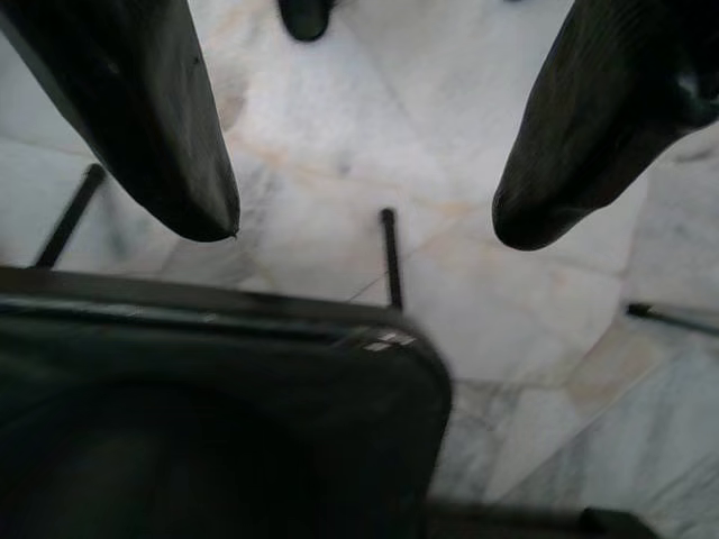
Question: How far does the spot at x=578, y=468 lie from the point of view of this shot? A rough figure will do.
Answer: ~90 cm

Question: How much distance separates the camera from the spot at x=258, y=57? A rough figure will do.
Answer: ~61 cm

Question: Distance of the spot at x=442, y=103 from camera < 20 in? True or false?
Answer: False

